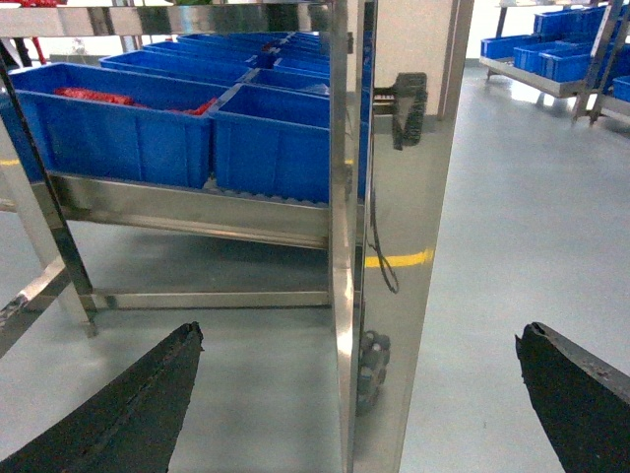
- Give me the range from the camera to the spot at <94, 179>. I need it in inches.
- I'd estimate 32 inches.
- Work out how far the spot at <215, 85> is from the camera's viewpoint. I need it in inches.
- It's 42 inches away.
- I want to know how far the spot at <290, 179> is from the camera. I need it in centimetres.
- 89 centimetres.
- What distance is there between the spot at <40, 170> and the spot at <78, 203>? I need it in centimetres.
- Roughly 12 centimetres.
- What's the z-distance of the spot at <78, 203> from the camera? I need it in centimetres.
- Roughly 84 centimetres.
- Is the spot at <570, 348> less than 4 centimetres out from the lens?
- Nope.
